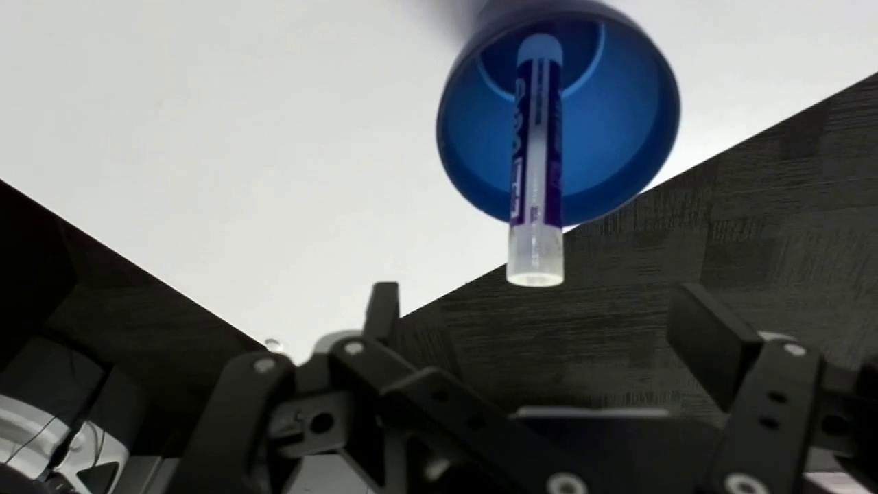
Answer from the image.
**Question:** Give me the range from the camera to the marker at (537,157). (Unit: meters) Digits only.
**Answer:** 0.173

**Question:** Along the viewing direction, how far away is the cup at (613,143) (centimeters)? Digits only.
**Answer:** 18.6

